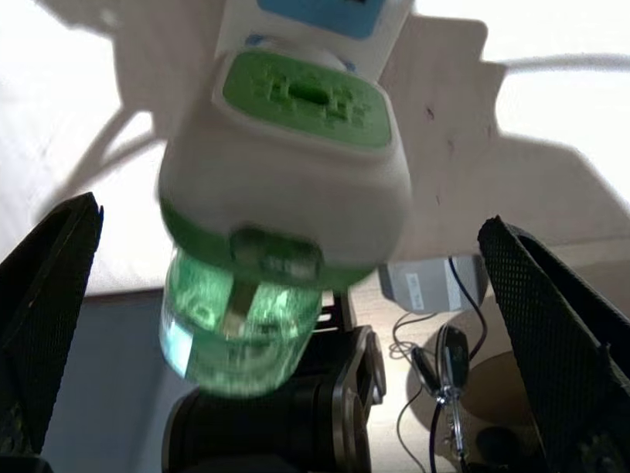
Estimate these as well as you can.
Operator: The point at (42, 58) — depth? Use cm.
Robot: 18.2
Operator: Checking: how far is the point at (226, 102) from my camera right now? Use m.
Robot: 0.098
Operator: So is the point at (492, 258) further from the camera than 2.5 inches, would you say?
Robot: yep
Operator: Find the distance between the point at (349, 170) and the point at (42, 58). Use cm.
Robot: 15.2
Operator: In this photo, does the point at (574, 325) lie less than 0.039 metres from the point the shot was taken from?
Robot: nope
